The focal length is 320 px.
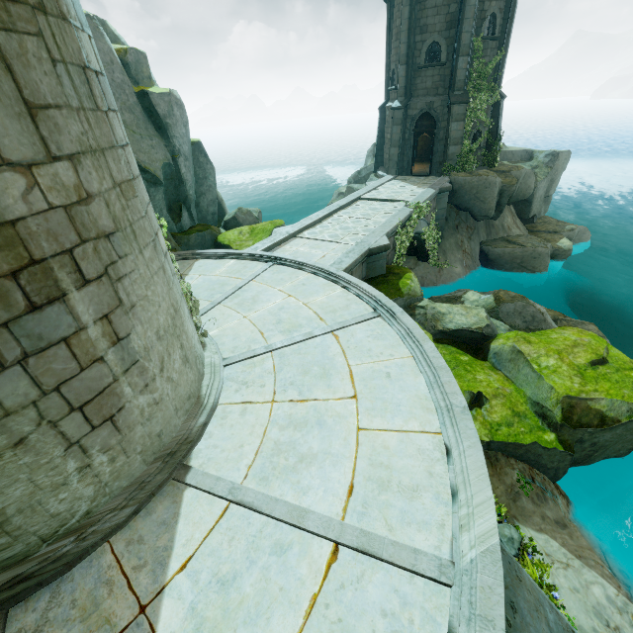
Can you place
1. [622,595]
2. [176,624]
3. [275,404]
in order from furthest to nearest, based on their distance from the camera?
[622,595]
[275,404]
[176,624]

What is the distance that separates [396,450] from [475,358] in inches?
261

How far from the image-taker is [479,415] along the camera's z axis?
26.9ft

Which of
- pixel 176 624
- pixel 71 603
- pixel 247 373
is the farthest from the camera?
pixel 247 373

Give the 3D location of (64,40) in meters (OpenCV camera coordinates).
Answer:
(-2.48, -2.72, 3.11)

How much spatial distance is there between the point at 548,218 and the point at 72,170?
2925cm

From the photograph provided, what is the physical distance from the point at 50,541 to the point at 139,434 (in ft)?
4.55

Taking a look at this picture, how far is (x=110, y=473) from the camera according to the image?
3.99 metres

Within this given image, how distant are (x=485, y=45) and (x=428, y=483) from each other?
2274 centimetres

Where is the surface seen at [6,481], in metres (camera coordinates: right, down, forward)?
(-3.09, 1.64, 3.16)

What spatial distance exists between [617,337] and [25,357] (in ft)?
110

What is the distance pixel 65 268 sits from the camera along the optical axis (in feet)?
10.3

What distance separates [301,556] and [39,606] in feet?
9.26

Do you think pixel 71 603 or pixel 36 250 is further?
pixel 71 603

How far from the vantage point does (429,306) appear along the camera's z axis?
435 inches

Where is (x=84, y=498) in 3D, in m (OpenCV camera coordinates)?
(-2.79, 2.19, 3.80)

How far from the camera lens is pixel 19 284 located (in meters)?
2.81

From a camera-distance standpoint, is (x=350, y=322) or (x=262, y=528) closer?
(x=262, y=528)

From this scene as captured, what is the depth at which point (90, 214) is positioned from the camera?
11.0 ft

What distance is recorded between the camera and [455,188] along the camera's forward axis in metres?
18.6

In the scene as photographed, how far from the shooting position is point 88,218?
3312 millimetres

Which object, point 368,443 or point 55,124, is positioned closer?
point 55,124

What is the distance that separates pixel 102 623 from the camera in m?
3.22
